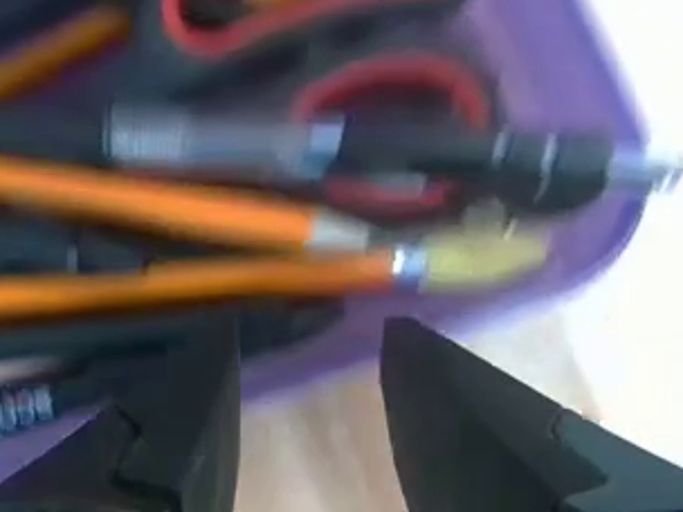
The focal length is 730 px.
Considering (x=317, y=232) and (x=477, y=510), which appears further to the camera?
(x=317, y=232)

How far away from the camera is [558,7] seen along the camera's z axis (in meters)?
0.170

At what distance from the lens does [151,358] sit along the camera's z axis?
148 mm

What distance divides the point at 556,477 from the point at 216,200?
8.4 centimetres

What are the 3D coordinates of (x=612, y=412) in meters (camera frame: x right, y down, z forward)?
(0.056, 0.033, 0.164)

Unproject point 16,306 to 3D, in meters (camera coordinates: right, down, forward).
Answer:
(-0.066, 0.010, 0.142)

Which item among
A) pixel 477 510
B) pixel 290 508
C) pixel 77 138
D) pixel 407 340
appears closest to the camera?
pixel 477 510

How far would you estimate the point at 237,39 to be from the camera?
0.144 meters

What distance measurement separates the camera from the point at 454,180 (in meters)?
0.133

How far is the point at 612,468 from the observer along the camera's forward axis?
6.7 centimetres

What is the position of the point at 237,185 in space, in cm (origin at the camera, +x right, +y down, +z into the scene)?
(-2.0, -1.4, 13.9)

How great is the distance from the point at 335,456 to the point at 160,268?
0.057 metres

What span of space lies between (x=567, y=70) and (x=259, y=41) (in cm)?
7.1

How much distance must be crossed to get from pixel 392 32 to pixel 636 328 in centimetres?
8.2

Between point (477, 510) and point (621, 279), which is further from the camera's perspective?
point (621, 279)

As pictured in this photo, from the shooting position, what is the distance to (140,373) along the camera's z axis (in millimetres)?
147

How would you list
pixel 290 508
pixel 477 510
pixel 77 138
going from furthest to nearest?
pixel 290 508 > pixel 77 138 > pixel 477 510

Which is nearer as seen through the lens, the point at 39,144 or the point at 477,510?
the point at 477,510

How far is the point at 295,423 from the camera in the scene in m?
0.161

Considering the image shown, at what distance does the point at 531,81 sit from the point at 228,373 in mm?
114

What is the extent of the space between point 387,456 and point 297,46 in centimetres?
8.9

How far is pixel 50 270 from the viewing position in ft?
0.461

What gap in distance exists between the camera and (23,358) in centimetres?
14.5
